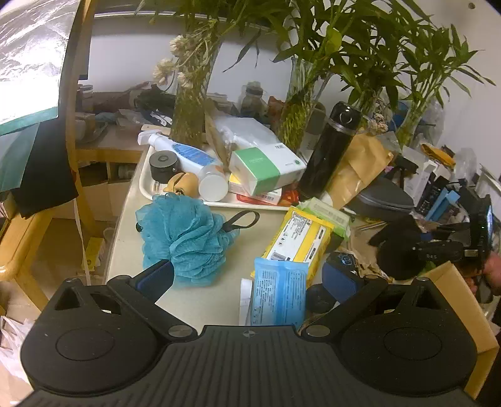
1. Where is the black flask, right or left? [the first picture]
right
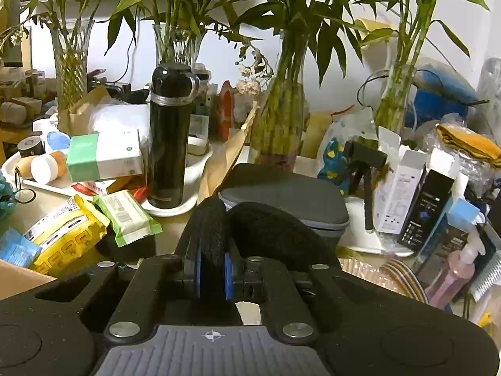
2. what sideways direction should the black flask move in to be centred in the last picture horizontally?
right
